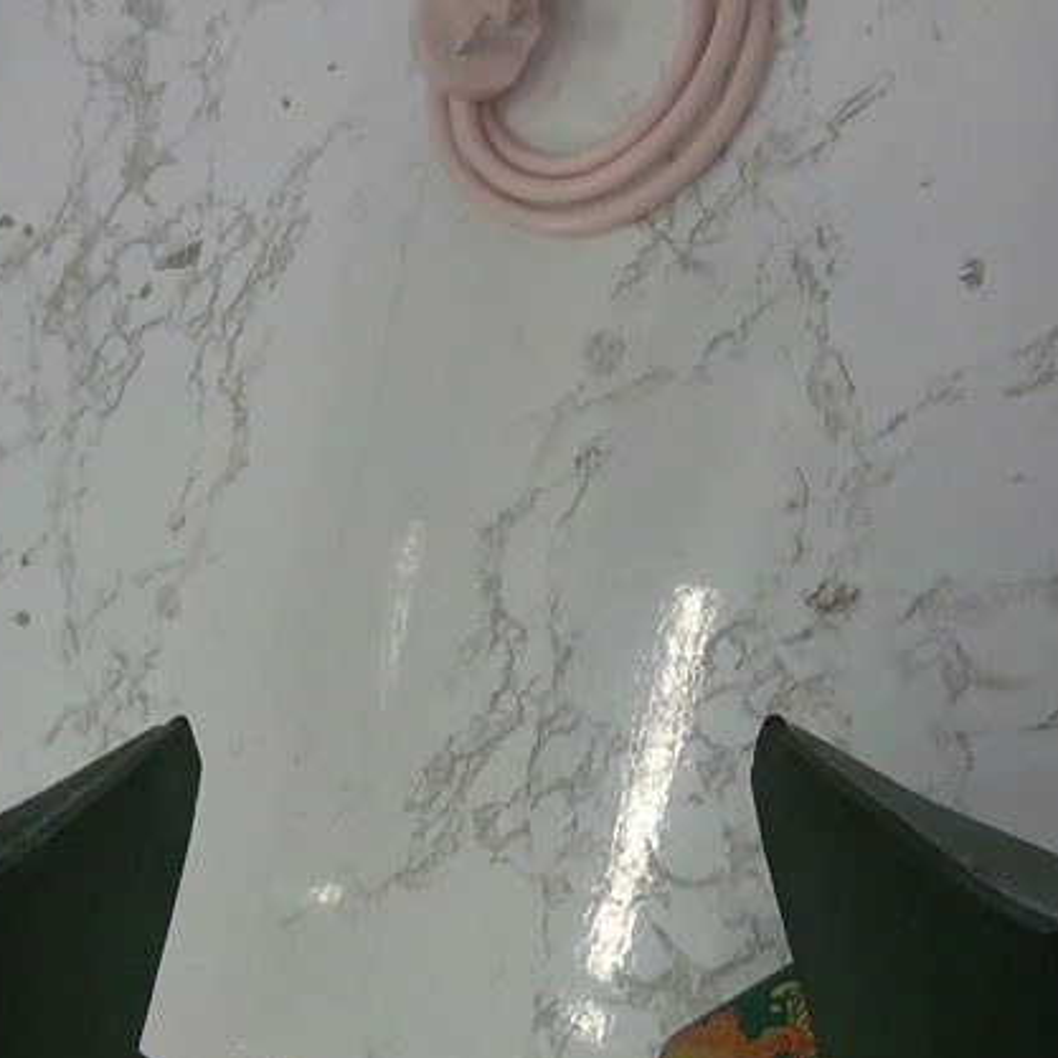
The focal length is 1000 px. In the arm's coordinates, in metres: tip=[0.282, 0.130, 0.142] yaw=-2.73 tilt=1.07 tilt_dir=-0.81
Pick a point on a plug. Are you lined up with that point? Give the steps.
Plug: pixel (470, 44)
Spot straight below the gripper: (740, 735)
Error right in the picture ≈ -0.059 m
Error up in the picture ≈ 0.195 m
Picture right, in the arm's axes = (cos(yaw), sin(yaw)) = (cos(-2.73), sin(-2.73)) = (-0.916, -0.400)
Picture up, in the arm's axes = (-sin(yaw), cos(yaw)) = (0.400, -0.916)
Move = error right × picture right + error up × picture up = -0.059 × (-0.916, -0.400) + 0.195 × (0.400, -0.916) = (0.132, -0.155) m
New position = tip + move = (0.282, 0.130) + (0.132, -0.155) = (0.414, -0.025) m
Length of the move = √(0.132² + (-0.155)²) = 0.204 m
Lined up (within 0.02 m)? 0.204 ≥ 0.02, so no
